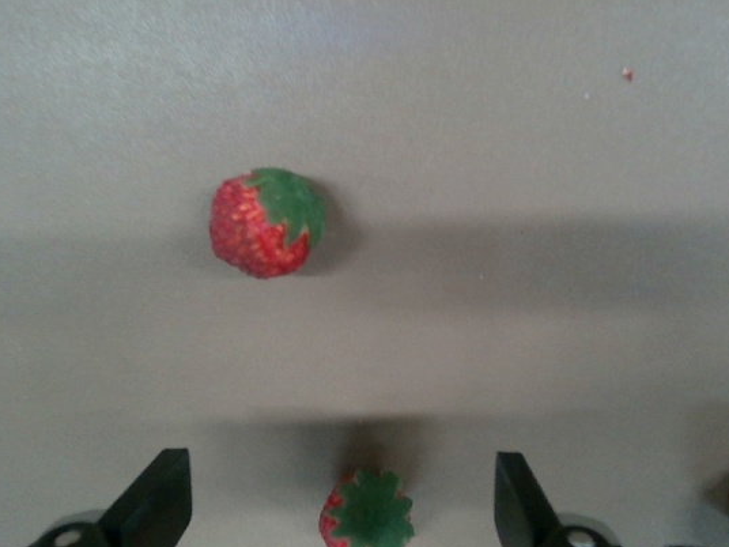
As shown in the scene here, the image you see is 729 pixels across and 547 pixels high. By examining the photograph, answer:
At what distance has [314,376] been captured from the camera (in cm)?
18.7

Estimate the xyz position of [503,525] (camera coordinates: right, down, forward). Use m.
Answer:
(0.037, 0.066, 0.136)

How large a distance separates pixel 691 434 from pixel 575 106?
12.4cm

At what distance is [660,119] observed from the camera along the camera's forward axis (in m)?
0.160

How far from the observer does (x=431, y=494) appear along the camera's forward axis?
0.196 meters

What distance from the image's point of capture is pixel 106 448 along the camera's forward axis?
19.8 cm

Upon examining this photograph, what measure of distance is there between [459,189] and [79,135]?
0.123 metres

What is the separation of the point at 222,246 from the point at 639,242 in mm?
132

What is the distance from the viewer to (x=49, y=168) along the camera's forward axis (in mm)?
175

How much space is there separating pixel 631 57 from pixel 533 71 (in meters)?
0.030

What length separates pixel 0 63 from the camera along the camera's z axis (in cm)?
16.7

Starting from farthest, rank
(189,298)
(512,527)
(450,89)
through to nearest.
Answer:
(189,298) > (450,89) > (512,527)

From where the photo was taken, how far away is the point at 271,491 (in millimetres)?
199

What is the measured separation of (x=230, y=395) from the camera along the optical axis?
7.49 inches

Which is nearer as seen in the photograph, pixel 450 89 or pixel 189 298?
pixel 450 89

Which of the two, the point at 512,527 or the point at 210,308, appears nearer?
the point at 512,527

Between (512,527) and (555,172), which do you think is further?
(555,172)

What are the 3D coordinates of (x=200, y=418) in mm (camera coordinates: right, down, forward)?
(-59, 53, 193)

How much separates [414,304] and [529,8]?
98mm

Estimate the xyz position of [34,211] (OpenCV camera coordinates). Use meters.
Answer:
(-0.110, -0.021, 0.178)

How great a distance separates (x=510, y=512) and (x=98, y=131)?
166 millimetres

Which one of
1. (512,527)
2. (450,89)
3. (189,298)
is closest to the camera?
(512,527)

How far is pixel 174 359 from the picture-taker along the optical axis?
0.617 ft
